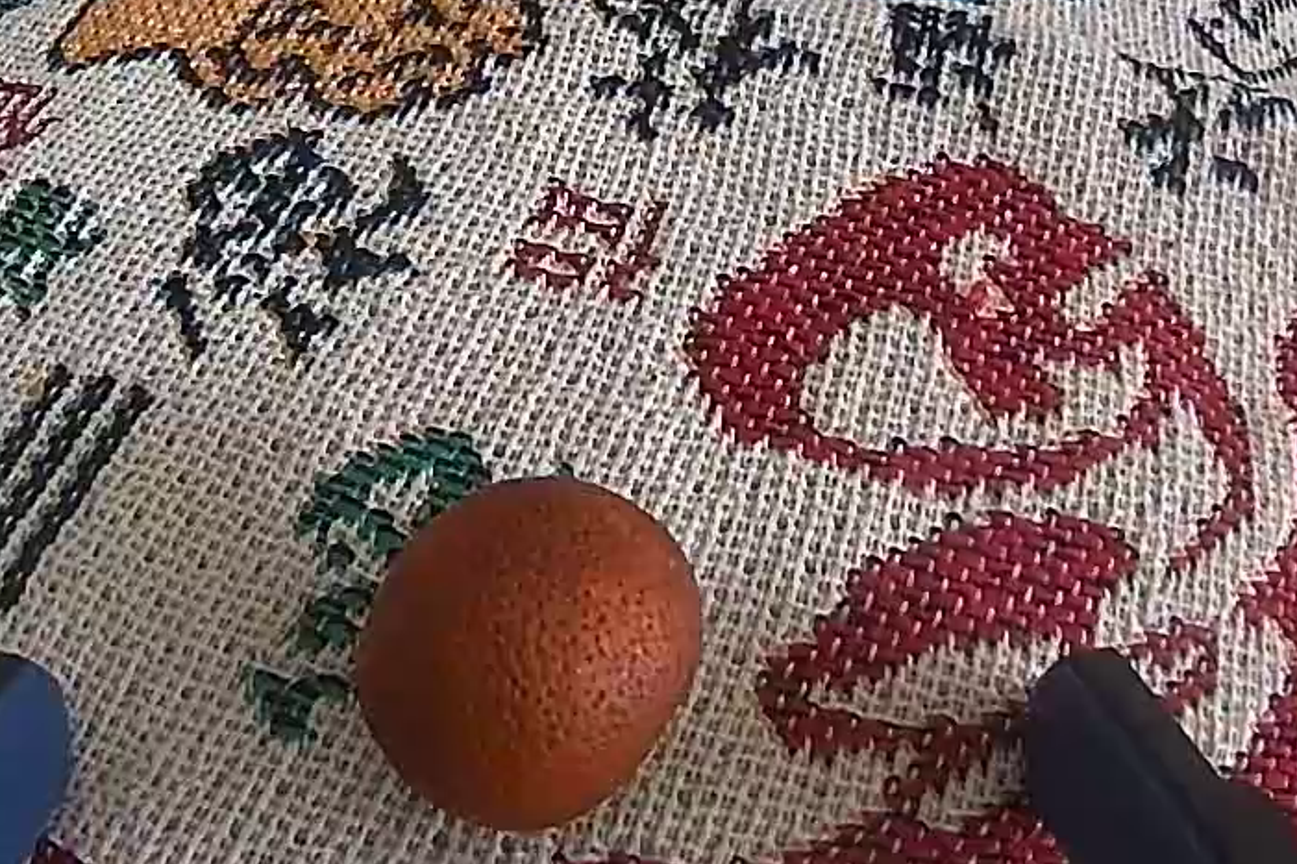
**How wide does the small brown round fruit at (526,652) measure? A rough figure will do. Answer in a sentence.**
In reality, the small brown round fruit at (526,652) is 3 centimeters wide.

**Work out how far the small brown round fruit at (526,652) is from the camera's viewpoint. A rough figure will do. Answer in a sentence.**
In this image, the depth of the small brown round fruit at (526,652) is roughly 9 centimeters.

